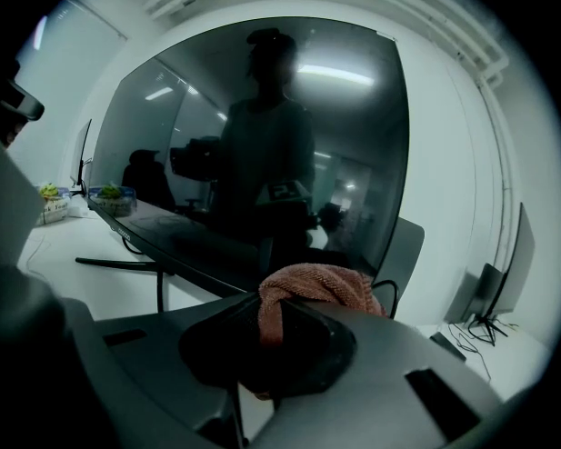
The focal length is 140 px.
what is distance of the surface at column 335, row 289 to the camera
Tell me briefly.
I'd say 3.6 inches.
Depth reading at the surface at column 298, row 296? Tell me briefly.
That's 3.7 inches.
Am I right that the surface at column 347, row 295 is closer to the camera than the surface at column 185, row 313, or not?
no
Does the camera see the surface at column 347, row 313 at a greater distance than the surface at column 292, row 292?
no
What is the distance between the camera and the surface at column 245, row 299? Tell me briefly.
Maybe 3.5 inches.
